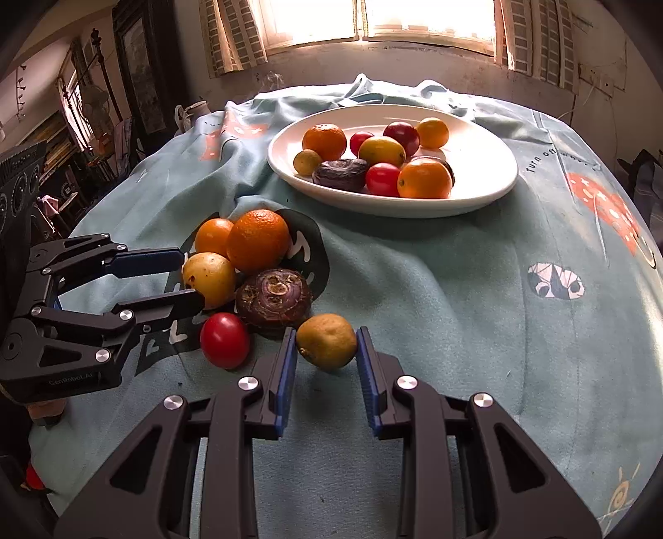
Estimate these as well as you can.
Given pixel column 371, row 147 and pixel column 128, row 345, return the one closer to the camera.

Pixel column 128, row 345

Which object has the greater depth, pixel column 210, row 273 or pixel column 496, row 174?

Pixel column 496, row 174

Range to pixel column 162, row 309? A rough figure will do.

0.12 m

